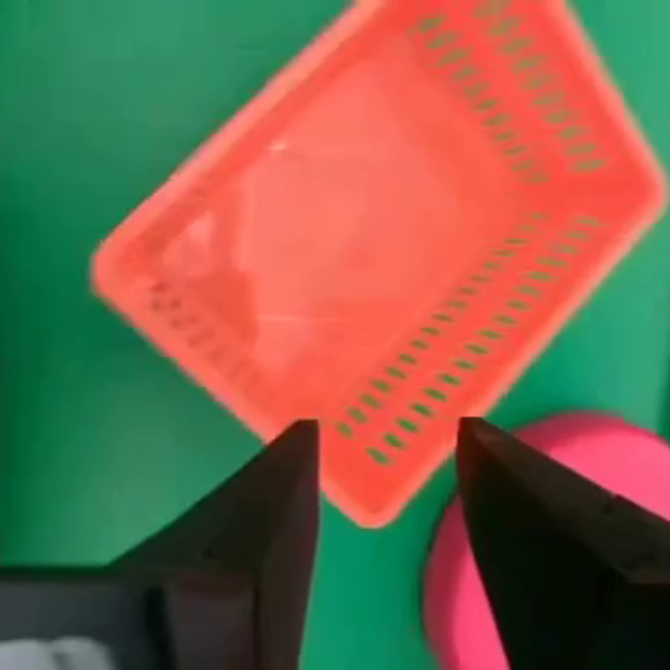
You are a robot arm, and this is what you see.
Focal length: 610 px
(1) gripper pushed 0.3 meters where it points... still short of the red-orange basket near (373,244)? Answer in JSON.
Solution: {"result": false}
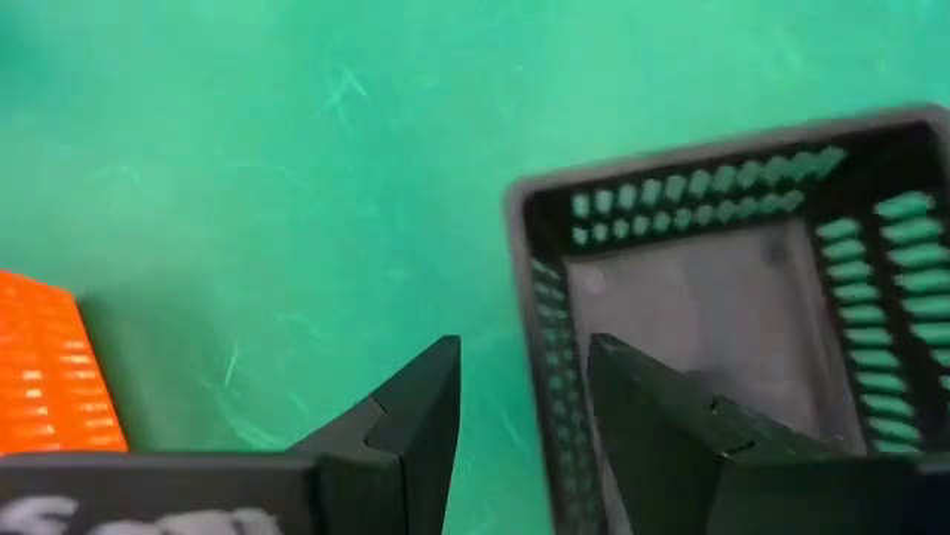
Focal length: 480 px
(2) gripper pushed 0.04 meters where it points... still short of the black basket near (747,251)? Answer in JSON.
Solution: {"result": true}
